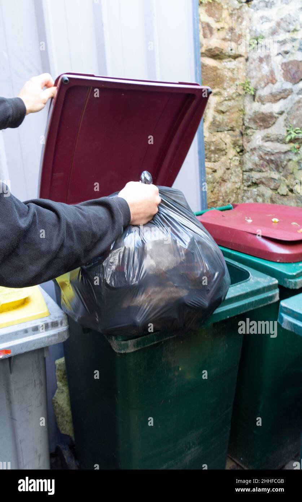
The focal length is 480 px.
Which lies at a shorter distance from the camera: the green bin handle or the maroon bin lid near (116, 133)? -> The maroon bin lid.
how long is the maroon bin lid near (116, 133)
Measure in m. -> Around 0.55 m.
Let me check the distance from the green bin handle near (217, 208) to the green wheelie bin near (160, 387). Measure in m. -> Around 0.89 m.
